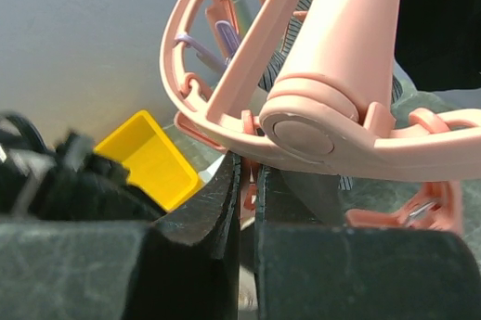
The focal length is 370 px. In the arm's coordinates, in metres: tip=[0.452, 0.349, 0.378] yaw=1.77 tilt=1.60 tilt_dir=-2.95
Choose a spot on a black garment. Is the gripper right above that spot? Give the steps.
Black garment: at (460, 27)
Spot straight below the gripper: (253, 159)
Error right in the picture: about 0.155 m
Error up in the picture: about 0.231 m
Picture right, in the arm's axes = (cos(yaw), sin(yaw)) = (cos(1.77), sin(1.77)) = (-0.198, 0.980)
Picture up, in the arm's axes = (-sin(yaw), cos(yaw)) = (-0.980, -0.198)
Move = error right * picture right + error up * picture up = 0.155 * (-0.198, 0.980) + 0.231 * (-0.980, -0.198) = (-0.257, 0.106) m
New position = tip + move = (0.452, 0.349) + (-0.257, 0.106) = (0.195, 0.455) m
Distance to move = sqrt((-0.257)^2 + 0.106^2) = 0.278 m
Lined up (within 0.02 m)? 0.278 >= 0.02, so no
